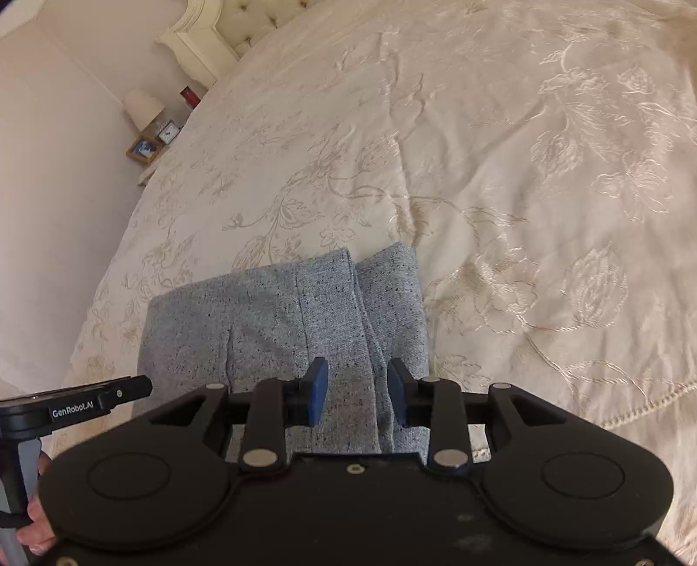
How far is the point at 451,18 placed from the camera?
1.678 feet

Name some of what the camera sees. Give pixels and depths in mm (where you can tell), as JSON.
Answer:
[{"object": "pants", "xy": [283, 330]}, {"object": "lamp", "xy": [144, 106], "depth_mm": 1321}]

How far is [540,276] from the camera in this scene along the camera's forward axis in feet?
0.648

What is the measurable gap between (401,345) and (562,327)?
0.356 ft

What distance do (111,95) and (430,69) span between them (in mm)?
2045

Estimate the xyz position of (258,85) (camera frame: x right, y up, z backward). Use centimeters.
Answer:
(-30.7, 62.5, -84.0)

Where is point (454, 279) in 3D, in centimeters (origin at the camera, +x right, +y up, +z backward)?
(6.9, 0.5, -22.8)

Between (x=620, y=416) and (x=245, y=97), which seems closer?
(x=620, y=416)

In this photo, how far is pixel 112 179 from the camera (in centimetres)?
133.6

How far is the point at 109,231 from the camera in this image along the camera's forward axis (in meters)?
1.299

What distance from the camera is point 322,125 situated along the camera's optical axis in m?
0.435

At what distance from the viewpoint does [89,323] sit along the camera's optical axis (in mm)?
561

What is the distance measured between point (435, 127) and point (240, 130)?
1.695 feet

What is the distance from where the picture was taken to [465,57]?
0.375 m

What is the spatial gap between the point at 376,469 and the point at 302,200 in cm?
32.9

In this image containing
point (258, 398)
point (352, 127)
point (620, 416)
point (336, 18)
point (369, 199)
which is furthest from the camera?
point (336, 18)

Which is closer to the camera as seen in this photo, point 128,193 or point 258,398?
point 258,398

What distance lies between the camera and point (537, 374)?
17.1cm
